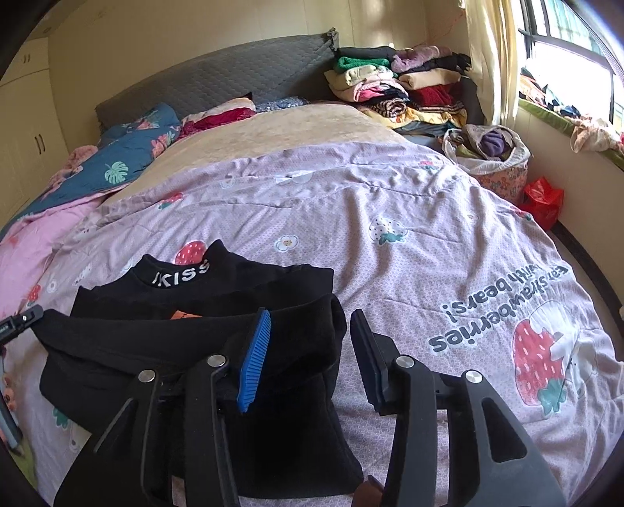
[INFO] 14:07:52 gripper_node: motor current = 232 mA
**Question:** Say the depth of the surface at [372, 178]. Use cm.
**Answer:** Around 44.1 cm.

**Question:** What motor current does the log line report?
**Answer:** 232 mA

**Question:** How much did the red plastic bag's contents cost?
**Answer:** Can't tell from the photo.

**Question:** What's the range from the camera to the grey padded headboard at pixel [218, 82] in cm?
**Answer:** Around 137.4 cm.

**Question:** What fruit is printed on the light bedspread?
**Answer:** The bedspread has strawberries printed on it.

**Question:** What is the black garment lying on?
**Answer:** It is lying on a bed covered with a light, printed bedspread.

